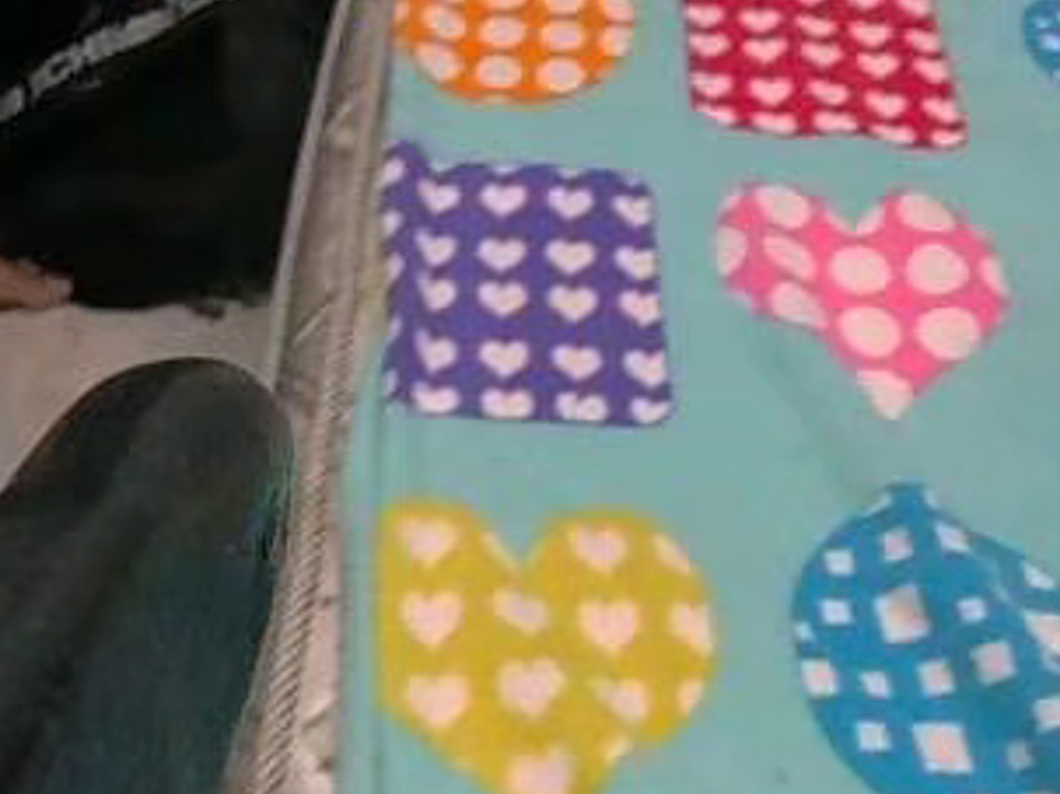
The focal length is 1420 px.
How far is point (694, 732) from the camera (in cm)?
45.7
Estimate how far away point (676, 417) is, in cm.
54.7
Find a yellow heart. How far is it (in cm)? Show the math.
Position in the image: (550, 662)
Edge pixels: (397, 505), (661, 739)
Size in pixels = sqrt((661 - 397)**2 + (739 - 505)**2) = 353 px
True size ~ 12.3 cm
Depth = focal length * true size / size in pixels = 1420 * 12.3 / 353 = 49.5 cm
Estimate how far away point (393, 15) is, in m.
0.69
